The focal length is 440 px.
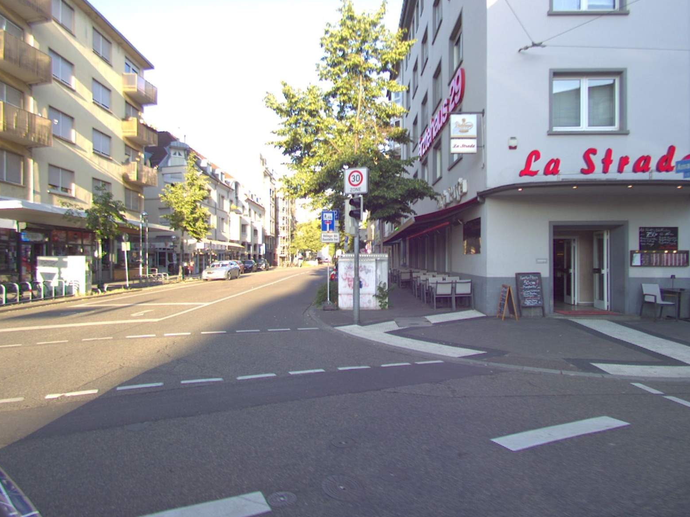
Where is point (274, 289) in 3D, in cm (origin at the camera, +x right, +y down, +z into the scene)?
(-366, 154, 2283)

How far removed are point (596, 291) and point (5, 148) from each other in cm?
2531

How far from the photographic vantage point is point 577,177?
1159 centimetres

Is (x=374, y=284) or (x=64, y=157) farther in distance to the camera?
(x=64, y=157)

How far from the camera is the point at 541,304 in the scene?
11433mm

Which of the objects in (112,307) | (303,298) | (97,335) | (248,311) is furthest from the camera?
(303,298)

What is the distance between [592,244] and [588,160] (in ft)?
14.1

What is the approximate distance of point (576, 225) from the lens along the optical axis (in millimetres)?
11569

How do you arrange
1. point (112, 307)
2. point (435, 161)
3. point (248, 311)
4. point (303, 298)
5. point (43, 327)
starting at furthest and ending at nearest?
point (435, 161) > point (303, 298) > point (112, 307) > point (248, 311) > point (43, 327)

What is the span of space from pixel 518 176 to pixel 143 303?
43.8 feet

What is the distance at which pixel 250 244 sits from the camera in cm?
7045

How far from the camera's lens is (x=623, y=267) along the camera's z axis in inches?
464

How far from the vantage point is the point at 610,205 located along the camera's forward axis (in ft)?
37.9

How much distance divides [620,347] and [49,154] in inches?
1056

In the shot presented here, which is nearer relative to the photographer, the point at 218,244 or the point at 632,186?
the point at 632,186

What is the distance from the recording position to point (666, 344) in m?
8.44

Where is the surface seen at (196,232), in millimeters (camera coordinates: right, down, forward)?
(-11031, -1860, 32866)

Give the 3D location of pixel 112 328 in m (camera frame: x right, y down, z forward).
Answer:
(-5.19, 1.53, 9.90)

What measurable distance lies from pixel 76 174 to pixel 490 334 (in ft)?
84.7

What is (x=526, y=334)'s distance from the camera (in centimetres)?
951

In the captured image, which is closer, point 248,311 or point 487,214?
point 487,214

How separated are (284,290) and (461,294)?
11.3 meters

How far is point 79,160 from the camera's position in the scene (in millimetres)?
26174
